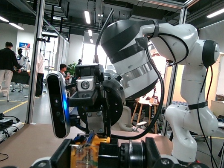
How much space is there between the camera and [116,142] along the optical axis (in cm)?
14.1

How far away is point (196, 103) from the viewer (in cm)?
68.8

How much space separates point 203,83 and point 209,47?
0.552 feet

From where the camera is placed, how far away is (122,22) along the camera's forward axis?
0.377 metres

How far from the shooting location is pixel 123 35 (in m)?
0.365

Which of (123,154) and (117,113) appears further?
(117,113)

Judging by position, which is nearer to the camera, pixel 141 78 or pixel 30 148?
pixel 141 78

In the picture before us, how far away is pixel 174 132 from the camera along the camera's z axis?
2.657ft

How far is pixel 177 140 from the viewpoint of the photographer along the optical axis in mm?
788

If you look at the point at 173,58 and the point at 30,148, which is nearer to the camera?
the point at 173,58

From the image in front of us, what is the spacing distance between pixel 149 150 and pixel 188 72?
2.064 feet

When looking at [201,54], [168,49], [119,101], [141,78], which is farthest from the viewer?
[201,54]

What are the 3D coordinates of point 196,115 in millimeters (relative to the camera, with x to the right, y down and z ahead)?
(369, 138, 700)

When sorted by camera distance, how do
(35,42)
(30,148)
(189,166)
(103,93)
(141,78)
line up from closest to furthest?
1. (189,166)
2. (103,93)
3. (141,78)
4. (30,148)
5. (35,42)

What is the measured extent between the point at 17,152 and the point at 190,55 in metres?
1.009

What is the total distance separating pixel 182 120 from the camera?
2.533ft

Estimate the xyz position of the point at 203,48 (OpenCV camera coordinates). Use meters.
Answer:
(0.328, -0.126, 0.572)

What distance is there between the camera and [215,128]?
683 millimetres

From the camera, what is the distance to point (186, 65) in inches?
26.42

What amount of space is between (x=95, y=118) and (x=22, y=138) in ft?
3.515

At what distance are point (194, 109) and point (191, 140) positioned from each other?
179mm

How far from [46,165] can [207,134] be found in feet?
2.474

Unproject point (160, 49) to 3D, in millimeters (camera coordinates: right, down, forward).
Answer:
(160, -116, 541)
